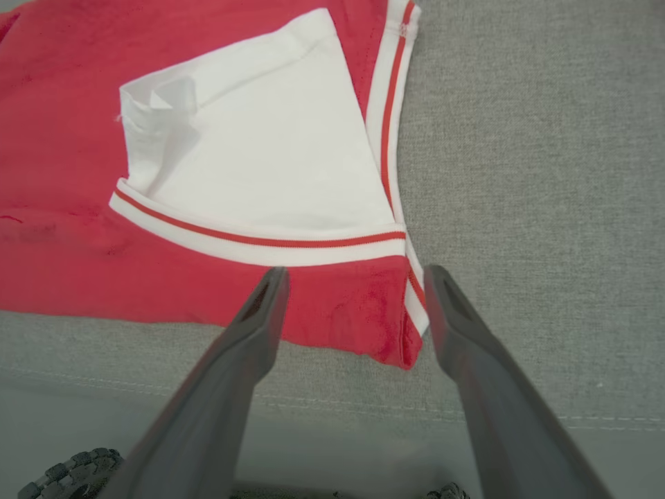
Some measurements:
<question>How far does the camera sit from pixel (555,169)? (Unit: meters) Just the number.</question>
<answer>0.150</answer>
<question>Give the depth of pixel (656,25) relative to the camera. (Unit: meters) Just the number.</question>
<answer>0.147</answer>
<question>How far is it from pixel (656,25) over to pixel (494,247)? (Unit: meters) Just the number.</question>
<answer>0.131</answer>
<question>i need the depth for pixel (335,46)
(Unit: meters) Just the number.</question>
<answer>0.172</answer>
